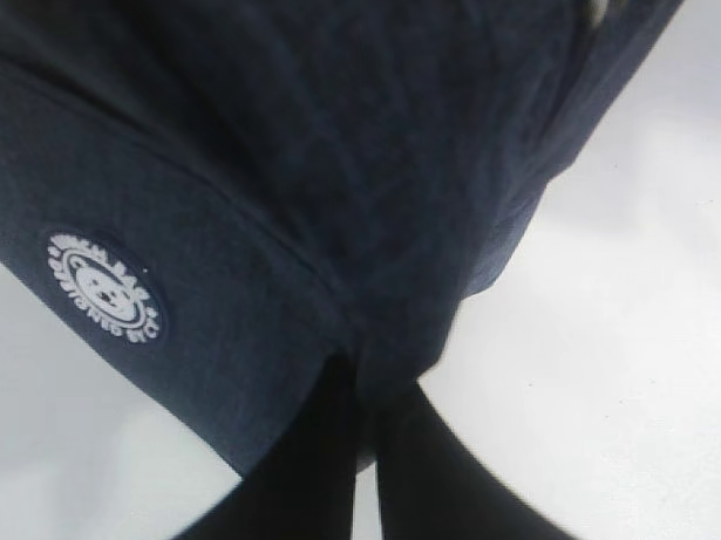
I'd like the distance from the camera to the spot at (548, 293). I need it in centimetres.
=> It's about 24.0 centimetres away.
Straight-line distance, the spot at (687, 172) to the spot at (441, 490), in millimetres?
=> About 249 millimetres apart.
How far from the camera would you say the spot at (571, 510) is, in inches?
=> I'd estimate 8.6 inches.
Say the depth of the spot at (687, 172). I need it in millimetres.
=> Depth: 267 millimetres.
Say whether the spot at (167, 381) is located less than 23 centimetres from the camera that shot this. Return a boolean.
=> true
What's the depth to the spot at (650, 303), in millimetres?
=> The spot at (650, 303) sits about 245 millimetres away.
